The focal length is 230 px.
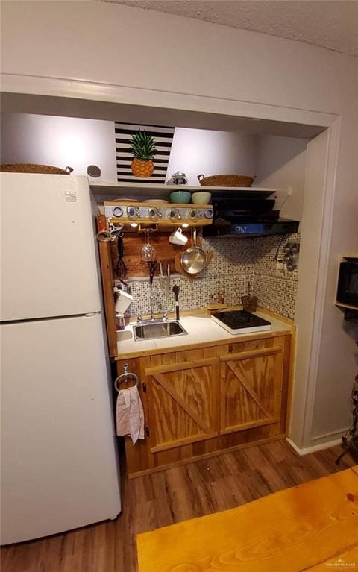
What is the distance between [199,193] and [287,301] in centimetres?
106

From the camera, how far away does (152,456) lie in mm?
1538

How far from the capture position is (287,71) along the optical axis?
115 cm

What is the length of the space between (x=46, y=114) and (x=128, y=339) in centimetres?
130

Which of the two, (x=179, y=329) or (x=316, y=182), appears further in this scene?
(x=179, y=329)

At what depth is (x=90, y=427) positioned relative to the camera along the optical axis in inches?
44.1

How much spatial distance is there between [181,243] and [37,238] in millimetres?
1107

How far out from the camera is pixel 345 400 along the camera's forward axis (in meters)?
1.70

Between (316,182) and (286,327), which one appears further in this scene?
(286,327)

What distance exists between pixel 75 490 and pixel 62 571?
33 centimetres

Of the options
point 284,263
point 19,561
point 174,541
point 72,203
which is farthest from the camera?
point 284,263

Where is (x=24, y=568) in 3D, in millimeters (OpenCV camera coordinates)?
(-745, 1361, 1097)

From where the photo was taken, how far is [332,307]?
1495mm

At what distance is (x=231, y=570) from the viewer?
56 centimetres

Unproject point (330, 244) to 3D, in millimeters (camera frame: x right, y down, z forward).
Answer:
(938, -255, 1415)

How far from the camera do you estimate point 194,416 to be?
5.09ft

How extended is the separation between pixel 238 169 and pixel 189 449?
2299 millimetres

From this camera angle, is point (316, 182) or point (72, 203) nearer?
point (72, 203)

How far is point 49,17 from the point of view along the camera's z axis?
2.92ft

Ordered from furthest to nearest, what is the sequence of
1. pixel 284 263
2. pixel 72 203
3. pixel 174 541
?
pixel 284 263 → pixel 72 203 → pixel 174 541

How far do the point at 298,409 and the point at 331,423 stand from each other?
0.29 meters

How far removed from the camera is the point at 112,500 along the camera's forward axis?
1225 millimetres

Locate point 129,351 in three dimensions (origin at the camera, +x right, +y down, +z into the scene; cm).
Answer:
(-30, 40, 138)
